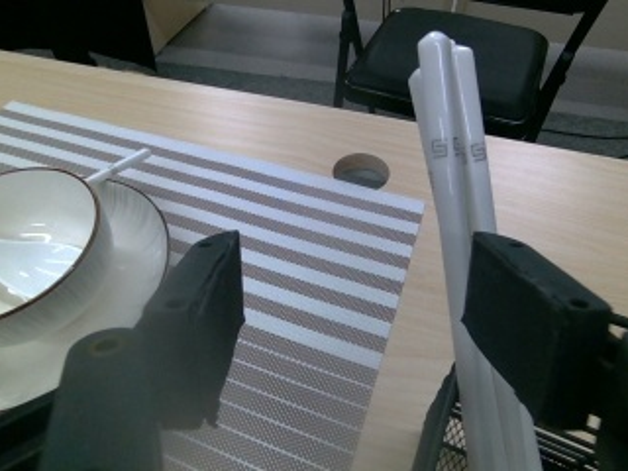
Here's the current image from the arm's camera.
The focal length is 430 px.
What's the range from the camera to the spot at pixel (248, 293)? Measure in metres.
0.301 m
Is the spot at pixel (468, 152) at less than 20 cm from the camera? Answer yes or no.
yes
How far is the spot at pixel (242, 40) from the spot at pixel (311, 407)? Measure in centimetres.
189.9 cm
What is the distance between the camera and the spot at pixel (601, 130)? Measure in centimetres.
141.5 cm
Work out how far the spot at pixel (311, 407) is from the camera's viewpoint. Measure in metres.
0.250 m
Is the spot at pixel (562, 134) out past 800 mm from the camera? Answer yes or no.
yes
